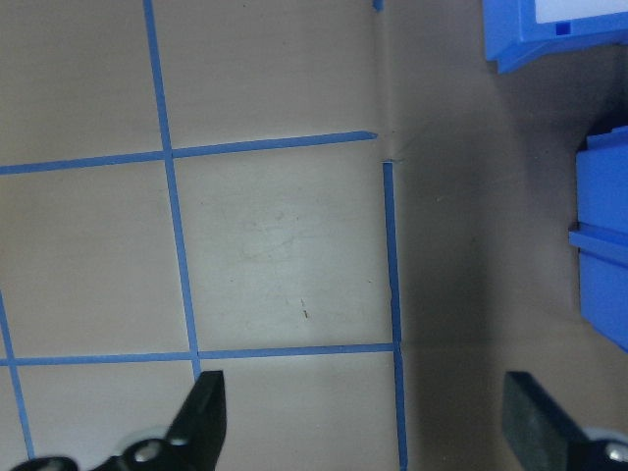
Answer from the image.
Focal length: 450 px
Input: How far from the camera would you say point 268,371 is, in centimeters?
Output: I'd say 53.5 centimeters.
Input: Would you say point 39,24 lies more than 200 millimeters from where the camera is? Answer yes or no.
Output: Yes.
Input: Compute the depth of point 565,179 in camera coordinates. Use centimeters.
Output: The camera is 46.5 centimeters from point 565,179.
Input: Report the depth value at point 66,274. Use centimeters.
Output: The depth is 54.0 centimeters.
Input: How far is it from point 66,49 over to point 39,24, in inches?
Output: That's roughly 1.5 inches.
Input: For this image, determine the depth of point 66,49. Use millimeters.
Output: It's about 493 millimeters away.
